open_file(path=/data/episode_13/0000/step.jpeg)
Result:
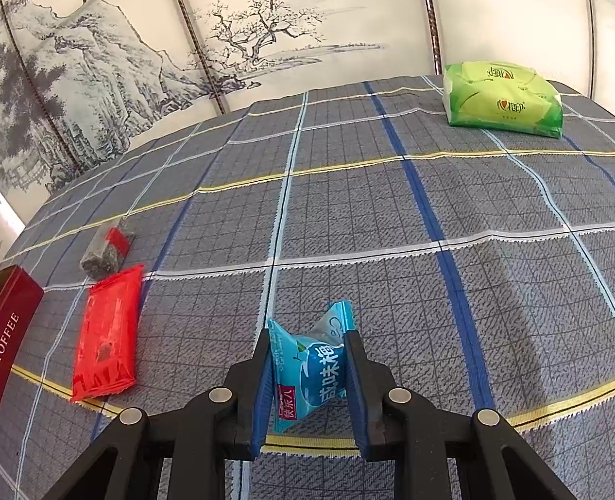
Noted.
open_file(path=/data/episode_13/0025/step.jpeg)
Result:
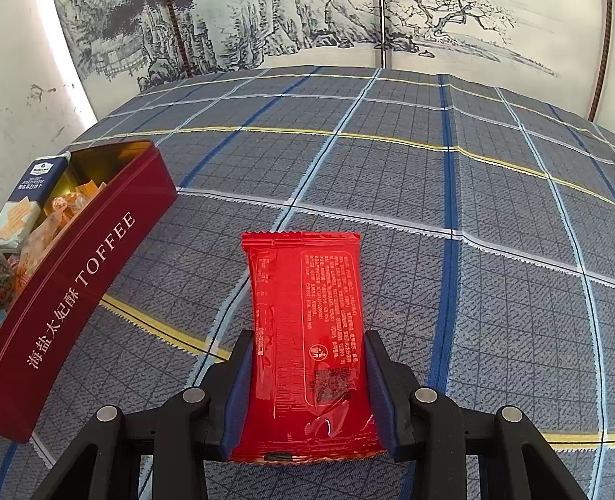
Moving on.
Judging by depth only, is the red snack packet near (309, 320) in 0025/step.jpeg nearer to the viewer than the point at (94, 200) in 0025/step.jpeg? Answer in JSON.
{"value": true}

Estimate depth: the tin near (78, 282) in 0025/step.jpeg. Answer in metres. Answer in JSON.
{"value_m": 0.142}

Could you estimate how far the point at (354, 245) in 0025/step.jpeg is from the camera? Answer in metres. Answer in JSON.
{"value_m": 0.150}

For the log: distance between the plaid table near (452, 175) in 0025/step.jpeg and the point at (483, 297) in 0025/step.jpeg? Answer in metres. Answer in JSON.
{"value_m": 0.111}

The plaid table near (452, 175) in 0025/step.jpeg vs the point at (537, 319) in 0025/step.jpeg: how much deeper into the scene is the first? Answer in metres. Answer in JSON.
{"value_m": 0.086}

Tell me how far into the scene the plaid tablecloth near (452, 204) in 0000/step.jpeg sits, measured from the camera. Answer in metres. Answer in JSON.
{"value_m": 0.189}

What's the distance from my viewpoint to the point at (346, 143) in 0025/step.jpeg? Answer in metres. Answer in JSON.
{"value_m": 0.250}

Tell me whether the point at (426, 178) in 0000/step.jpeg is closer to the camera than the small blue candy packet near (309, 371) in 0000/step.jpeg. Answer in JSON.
{"value": false}

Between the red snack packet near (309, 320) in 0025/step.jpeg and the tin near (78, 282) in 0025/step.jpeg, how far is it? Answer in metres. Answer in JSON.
{"value_m": 0.141}

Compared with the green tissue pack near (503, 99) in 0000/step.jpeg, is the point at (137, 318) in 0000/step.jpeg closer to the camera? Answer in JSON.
{"value": true}

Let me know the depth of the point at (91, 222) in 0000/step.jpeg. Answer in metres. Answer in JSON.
{"value_m": 0.338}

